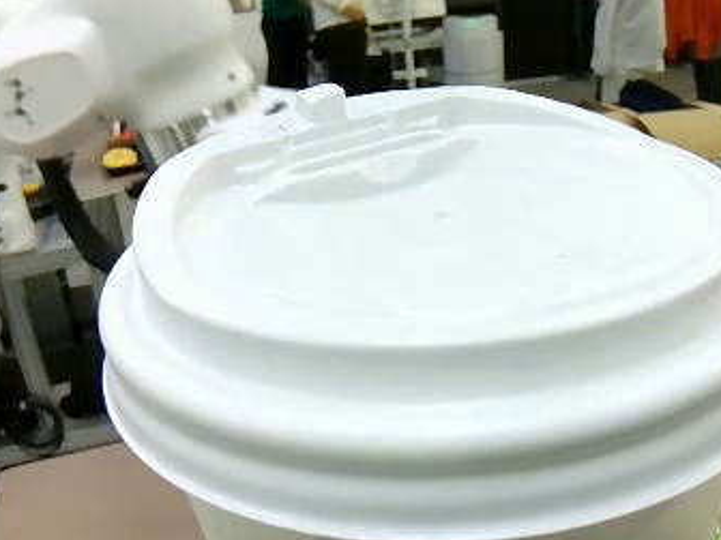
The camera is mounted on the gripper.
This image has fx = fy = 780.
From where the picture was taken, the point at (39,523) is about 31.8 inches away.
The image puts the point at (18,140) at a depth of 16.6 inches.
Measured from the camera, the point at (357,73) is 172.5 inches away.
